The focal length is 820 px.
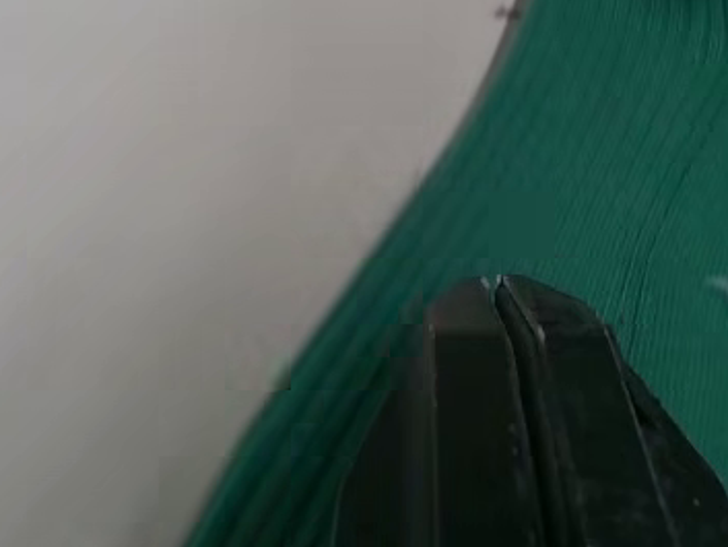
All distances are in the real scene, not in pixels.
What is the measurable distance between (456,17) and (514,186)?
56 mm

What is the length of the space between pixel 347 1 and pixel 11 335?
0.293 ft

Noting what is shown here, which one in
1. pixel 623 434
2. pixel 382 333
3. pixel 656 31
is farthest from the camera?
pixel 656 31

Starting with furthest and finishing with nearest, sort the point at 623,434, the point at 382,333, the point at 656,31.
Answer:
the point at 656,31 > the point at 382,333 > the point at 623,434

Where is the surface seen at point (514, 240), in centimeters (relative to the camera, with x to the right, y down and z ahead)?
(2.2, -0.5, 11.6)

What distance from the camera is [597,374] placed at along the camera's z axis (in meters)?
0.069

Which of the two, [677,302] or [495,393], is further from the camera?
[677,302]

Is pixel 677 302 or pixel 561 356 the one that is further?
pixel 677 302

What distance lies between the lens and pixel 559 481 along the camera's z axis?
0.198 ft

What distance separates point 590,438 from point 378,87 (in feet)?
0.335

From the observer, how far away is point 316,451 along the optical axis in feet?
0.311

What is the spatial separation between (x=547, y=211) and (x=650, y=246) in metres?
0.017

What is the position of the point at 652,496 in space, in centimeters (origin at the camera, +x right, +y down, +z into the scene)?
(2.2, 1.7, 6.0)

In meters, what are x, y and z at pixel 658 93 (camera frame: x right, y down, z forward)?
(0.051, -0.031, 0.135)

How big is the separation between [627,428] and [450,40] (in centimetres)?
11.0

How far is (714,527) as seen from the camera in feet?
0.197

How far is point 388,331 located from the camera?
0.351ft

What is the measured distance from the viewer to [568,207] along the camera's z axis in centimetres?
12.1

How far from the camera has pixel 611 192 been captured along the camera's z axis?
124 millimetres

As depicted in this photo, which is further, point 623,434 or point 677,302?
point 677,302

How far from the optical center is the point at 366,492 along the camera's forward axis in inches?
2.65

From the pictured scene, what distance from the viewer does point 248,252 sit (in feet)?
0.440

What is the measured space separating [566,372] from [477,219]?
50 mm
